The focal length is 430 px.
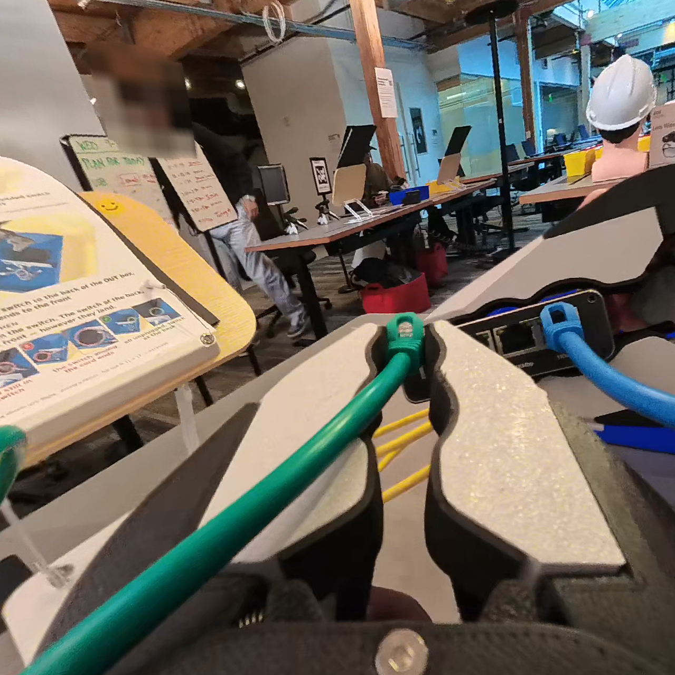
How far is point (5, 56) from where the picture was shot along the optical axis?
4076mm

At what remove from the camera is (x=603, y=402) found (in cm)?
15.0

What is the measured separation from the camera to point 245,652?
5.0cm

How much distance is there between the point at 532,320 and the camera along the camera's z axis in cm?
15.4

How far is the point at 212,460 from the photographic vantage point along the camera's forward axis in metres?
0.083

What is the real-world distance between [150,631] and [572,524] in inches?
2.43

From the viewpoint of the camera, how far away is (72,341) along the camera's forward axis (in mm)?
380

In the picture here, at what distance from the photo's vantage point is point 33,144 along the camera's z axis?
4208 mm

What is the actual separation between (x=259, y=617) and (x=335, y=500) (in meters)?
0.019

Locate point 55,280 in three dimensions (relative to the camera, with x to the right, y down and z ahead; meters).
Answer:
(-0.234, -0.044, 0.414)

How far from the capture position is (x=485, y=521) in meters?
0.063

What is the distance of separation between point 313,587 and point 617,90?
1.802m

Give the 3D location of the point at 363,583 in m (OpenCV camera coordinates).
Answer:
(0.020, 0.176, 0.290)

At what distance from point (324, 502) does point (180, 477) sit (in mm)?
27

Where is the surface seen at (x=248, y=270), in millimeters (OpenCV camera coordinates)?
(-564, -427, 3061)

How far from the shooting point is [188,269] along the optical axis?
0.478 m
